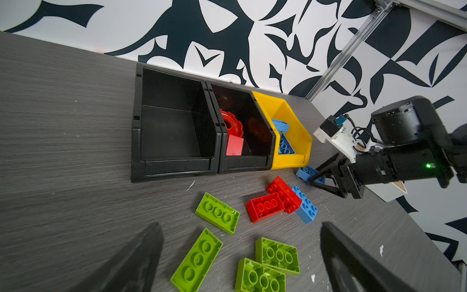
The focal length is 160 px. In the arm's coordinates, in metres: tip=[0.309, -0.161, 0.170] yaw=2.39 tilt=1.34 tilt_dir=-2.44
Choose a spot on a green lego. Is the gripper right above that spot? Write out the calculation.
Green lego: at (187, 279)
Where the gripper would land: (182, 285)
Error right in the picture ≈ 0.004 m
Error up in the picture ≈ 0.006 m
Picture right, in the arm's axes = (cos(yaw), sin(yaw)) = (cos(2.39), sin(2.39)) = (-0.731, 0.683)
Picture up, in the arm's axes = (-sin(yaw), cos(yaw)) = (-0.683, -0.731)
Move = error right × picture right + error up × picture up = 0.004 × (-0.731, 0.683) + 0.006 × (-0.683, -0.731) = (-0.007, -0.002) m
Goal = tip + move = (0.309, -0.161) + (-0.007, -0.002) = (0.302, -0.163) m
Length of the move = √((-0.007)² + (-0.002)²) = 0.007 m
Lined up (within 0.02 m)? 0.007 < 0.02, so yes
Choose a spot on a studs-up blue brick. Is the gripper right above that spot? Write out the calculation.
Studs-up blue brick: at (307, 211)
Where the gripper would land: (182, 285)
Error right in the picture ≈ 0.217 m
Error up in the picture ≈ 0.118 m
Picture right, in the arm's axes = (cos(yaw), sin(yaw)) = (cos(2.39), sin(2.39)) = (-0.731, 0.683)
Picture up, in the arm's axes = (-sin(yaw), cos(yaw)) = (-0.683, -0.731)
Move = error right × picture right + error up × picture up = 0.217 × (-0.731, 0.683) + 0.118 × (-0.683, -0.731) = (-0.239, 0.062) m
Goal = tip + move = (0.309, -0.161) + (-0.239, 0.062) = (0.070, -0.099) m
Length of the move = √((-0.239)² + 0.062²) = 0.247 m
Lined up (within 0.02 m)? 0.247 ≥ 0.02, so no
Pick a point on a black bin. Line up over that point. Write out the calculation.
Black bin: at (175, 133)
Where the gripper would land: (182, 285)
Error right in the picture ≈ -0.066 m
Error up in the picture ≈ 0.217 m
Picture right, in the arm's axes = (cos(yaw), sin(yaw)) = (cos(2.39), sin(2.39)) = (-0.731, 0.683)
Picture up, in the arm's axes = (-sin(yaw), cos(yaw)) = (-0.683, -0.731)
Move = error right × picture right + error up × picture up = -0.066 × (-0.731, 0.683) + 0.217 × (-0.683, -0.731) = (-0.100, -0.204) m
Goal = tip + move = (0.309, -0.161) + (-0.100, -0.204) = (0.209, -0.365) m
Length of the move = √((-0.100)² + (-0.204)²) = 0.227 m
Lined up before the move (within 0.02 m)? 0.227 ≥ 0.02, so no
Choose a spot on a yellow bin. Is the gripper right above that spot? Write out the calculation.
Yellow bin: at (274, 106)
Where the gripper would land: (182, 285)
Error right in the picture ≈ 0.163 m
Error up in the picture ≈ 0.378 m
Picture right, in the arm's axes = (cos(yaw), sin(yaw)) = (cos(2.39), sin(2.39)) = (-0.731, 0.683)
Picture up, in the arm's axes = (-sin(yaw), cos(yaw)) = (-0.683, -0.731)
Move = error right × picture right + error up × picture up = 0.163 × (-0.731, 0.683) + 0.378 × (-0.683, -0.731) = (-0.377, -0.165) m
Goal = tip + move = (0.309, -0.161) + (-0.377, -0.165) = (-0.068, -0.326) m
Length of the move = √((-0.377)² + (-0.165)²) = 0.412 m
Lined up (within 0.02 m)? 0.412 ≥ 0.02, so no
